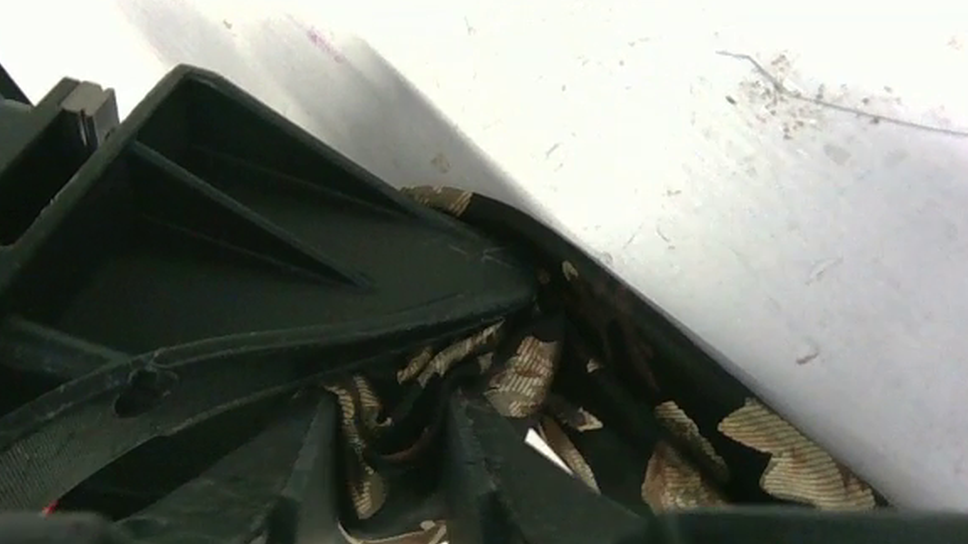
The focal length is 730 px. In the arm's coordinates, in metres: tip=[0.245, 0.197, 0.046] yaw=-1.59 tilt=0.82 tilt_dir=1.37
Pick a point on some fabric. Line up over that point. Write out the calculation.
Fabric: at (583, 368)
Spot straight below the gripper: (507, 310)
Gap right in the picture ≈ 0.025 m
Gap up in the picture ≈ 0.004 m
Picture right, in the arm's axes = (cos(yaw), sin(yaw)) = (cos(-1.59), sin(-1.59)) = (-0.019, -1.000)
Picture up, in the arm's axes = (-sin(yaw), cos(yaw)) = (1.000, -0.019)
Move = gap right × picture right + gap up × picture up = 0.025 × (-0.019, -1.000) + 0.004 × (1.000, -0.019) = (0.004, -0.025) m
Target = tip + move = (0.245, 0.197) + (0.004, -0.025) = (0.249, 0.172) m
Length of the move = √(0.004² + (-0.025)²) = 0.025 m
Already lined up (within 0.02 m)? 0.025 ≥ 0.02, so no
